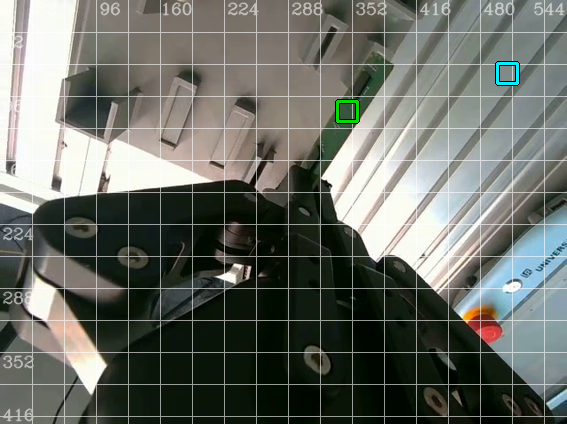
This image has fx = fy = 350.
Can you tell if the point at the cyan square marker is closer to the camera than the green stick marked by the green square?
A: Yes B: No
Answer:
B: No
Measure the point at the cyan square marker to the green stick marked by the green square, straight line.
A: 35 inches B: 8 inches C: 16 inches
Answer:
B: 8 inches
